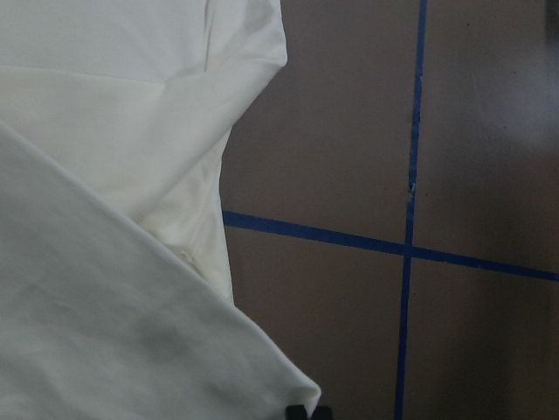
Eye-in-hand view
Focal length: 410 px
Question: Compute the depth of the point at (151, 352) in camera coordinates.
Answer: Roughly 20.8 cm.

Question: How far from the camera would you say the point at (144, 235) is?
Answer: Around 19.8 cm.

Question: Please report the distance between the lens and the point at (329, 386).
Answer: Estimated at 31.4 cm.

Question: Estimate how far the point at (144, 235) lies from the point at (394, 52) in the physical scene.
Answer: Roughly 30.6 cm.

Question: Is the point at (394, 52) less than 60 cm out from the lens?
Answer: Yes.

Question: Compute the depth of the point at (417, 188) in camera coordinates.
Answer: Depth: 38.9 cm.

